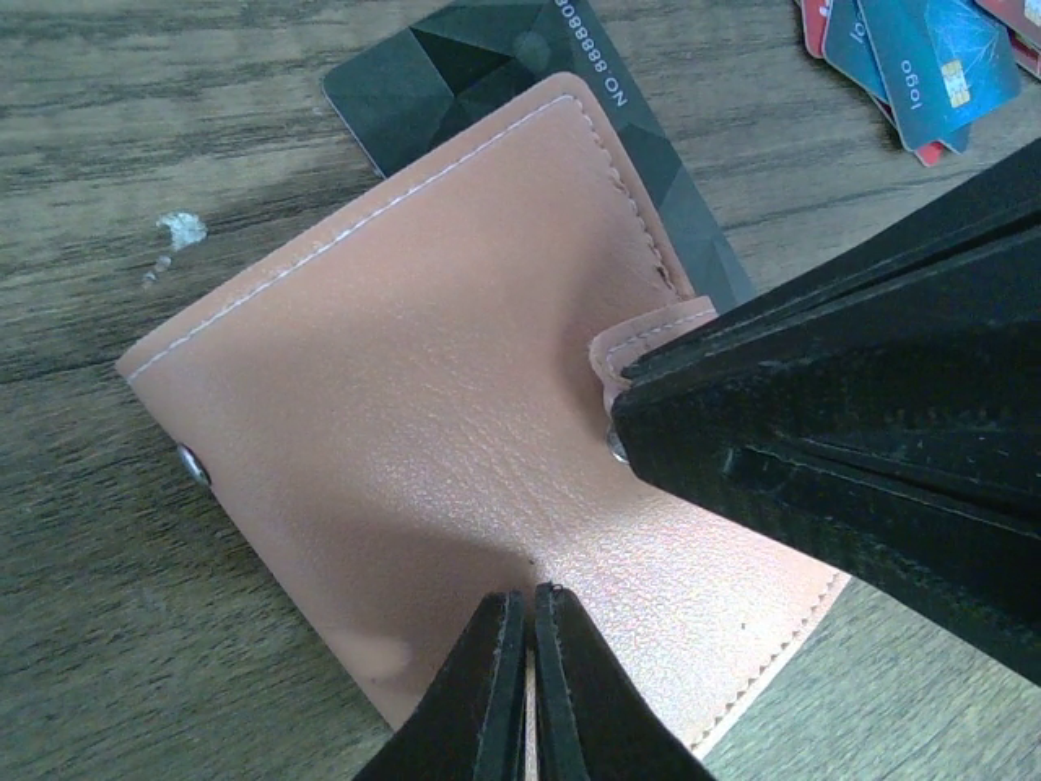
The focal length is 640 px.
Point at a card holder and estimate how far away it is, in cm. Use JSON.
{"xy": [384, 394], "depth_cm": 8.6}
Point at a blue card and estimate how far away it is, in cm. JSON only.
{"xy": [945, 61], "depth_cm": 15.9}
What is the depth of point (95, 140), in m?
0.09
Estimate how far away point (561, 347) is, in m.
0.10
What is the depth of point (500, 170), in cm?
9.1
